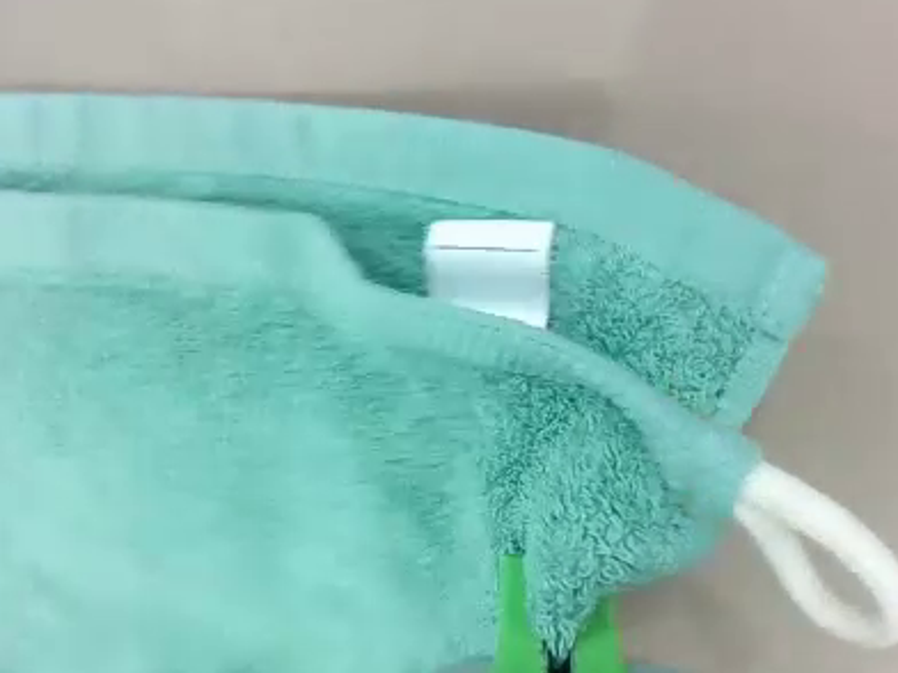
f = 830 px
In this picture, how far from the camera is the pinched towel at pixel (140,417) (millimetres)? Its depth is about 174 mm.
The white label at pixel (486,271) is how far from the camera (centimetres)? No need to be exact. 16 cm, roughly.
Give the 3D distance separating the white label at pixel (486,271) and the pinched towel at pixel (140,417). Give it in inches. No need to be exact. Approximately 3 in.
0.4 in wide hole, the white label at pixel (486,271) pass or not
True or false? False.
